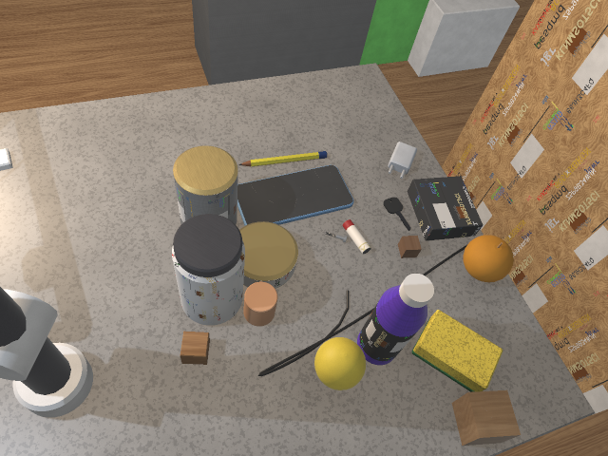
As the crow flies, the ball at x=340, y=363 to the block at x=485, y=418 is 16 centimeters.
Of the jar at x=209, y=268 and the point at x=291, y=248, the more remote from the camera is the point at x=291, y=248.
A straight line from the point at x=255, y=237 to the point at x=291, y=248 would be 5 centimeters long.
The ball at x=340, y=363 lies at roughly 51 centimeters from the camera.
